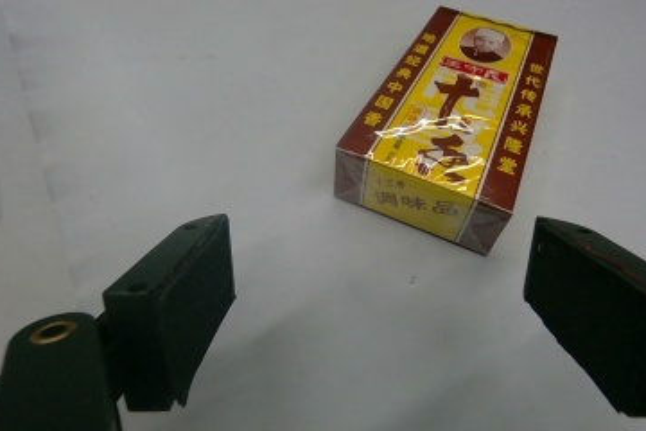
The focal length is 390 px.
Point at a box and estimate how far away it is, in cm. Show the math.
Location: (431, 148)
Opposite edges: (368, 101), (528, 147)
Size in the image = √((528 - 368)² + (147 - 101)²) = 166 px
Physical size ≈ 5.8 cm
Distance = focal length · physical size / size in the image = 390 · 5.8 / 166 = 13.6 cm
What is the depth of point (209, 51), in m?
0.203
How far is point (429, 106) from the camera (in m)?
0.142
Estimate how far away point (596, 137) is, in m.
0.174
